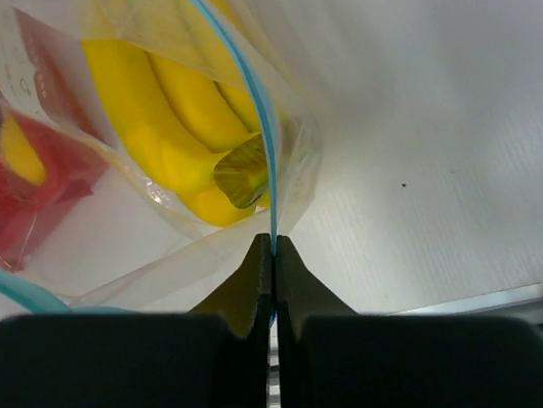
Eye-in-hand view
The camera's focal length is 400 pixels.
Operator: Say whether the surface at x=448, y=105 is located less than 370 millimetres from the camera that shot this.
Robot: Yes.
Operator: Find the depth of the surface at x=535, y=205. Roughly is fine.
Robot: 241 millimetres.
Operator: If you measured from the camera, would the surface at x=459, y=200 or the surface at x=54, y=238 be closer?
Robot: The surface at x=459, y=200.
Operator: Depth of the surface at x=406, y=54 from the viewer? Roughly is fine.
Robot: 254 millimetres.
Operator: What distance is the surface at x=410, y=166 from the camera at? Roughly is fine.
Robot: 270 millimetres.
